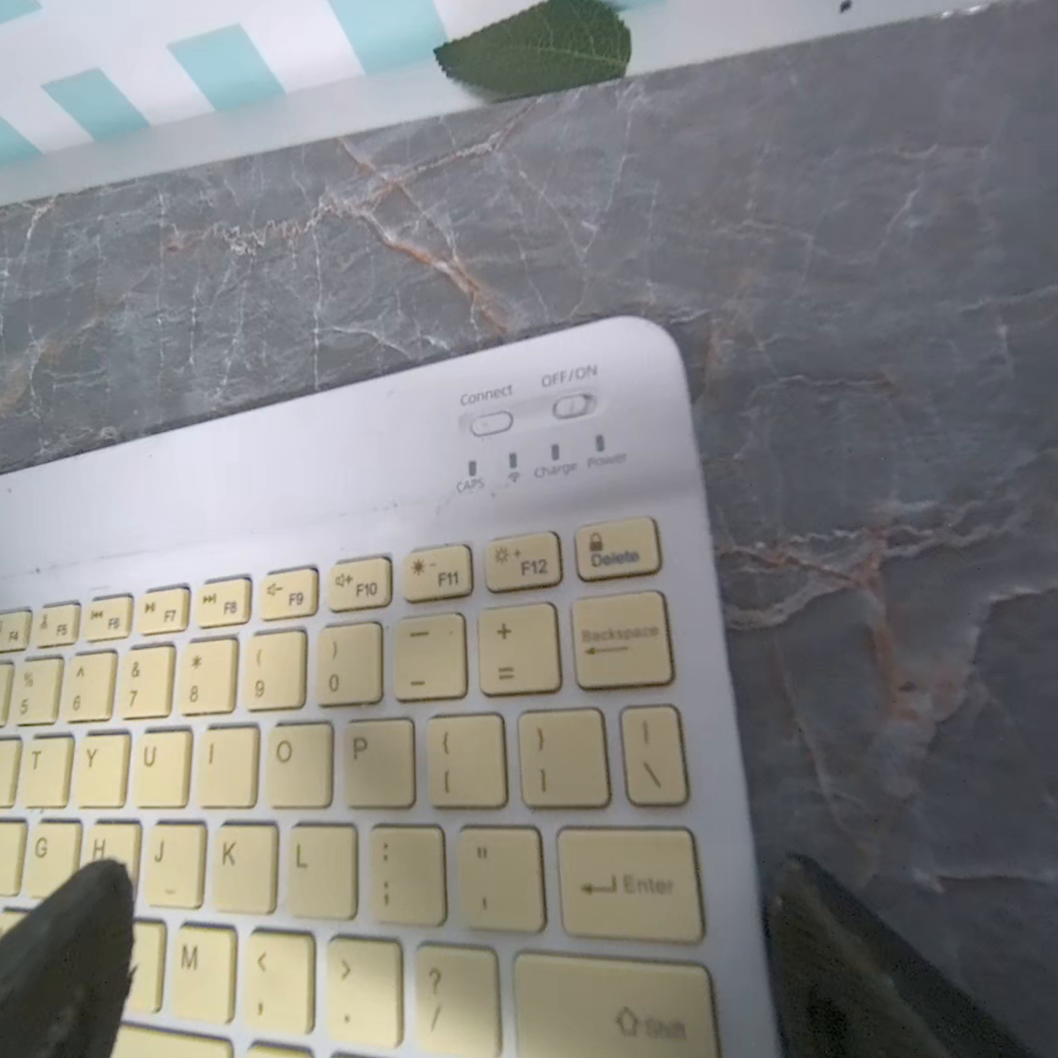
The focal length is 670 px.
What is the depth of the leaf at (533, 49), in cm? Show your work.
True size ~ 5.1 cm
Edges: (441, 70), (629, 28)
Size in the image = sqrt((629 - 441)**2 + (70 - 28)**2) = 193 px
Depth = focal length * true size / size in the image = 670 * 5.1 / 193 = 17.7 cm
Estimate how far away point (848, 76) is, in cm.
12.6
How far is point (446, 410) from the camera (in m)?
0.14
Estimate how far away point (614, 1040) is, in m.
0.10
